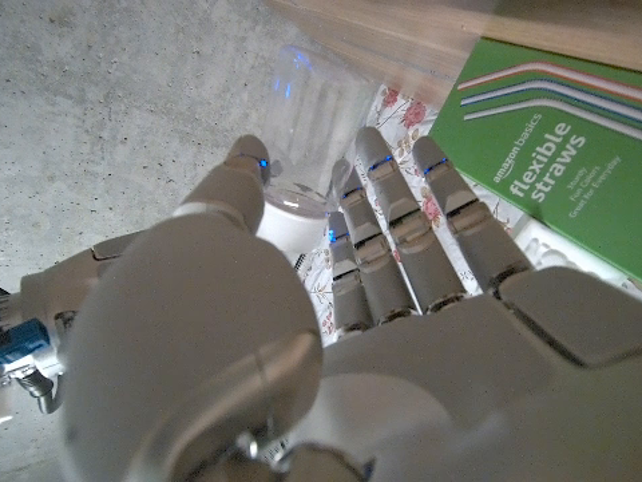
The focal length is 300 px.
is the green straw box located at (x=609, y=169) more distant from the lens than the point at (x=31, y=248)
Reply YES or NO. NO
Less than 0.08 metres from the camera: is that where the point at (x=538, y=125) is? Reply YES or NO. NO
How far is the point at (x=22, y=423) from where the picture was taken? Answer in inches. Around 35.3 inches
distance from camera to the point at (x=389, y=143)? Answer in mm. Around 726 millimetres
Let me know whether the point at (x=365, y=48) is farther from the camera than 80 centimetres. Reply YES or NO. NO
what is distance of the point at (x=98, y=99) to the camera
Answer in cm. Around 59.6 centimetres
